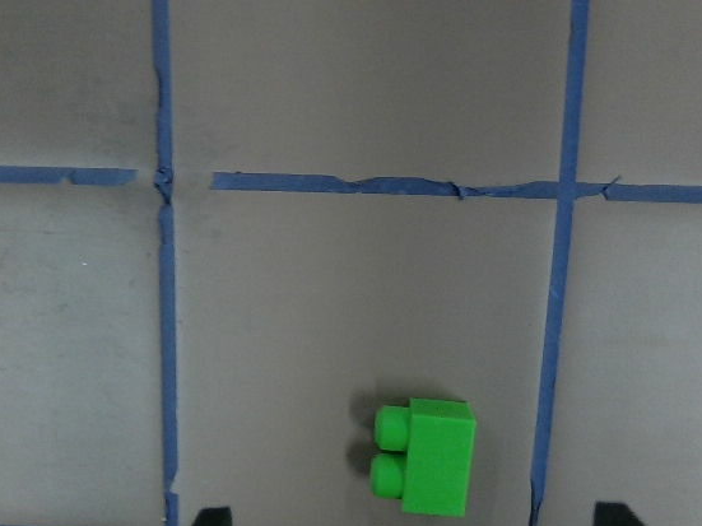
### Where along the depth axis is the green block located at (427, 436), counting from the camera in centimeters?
34.7 cm

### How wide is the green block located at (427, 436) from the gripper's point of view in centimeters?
5.4 cm

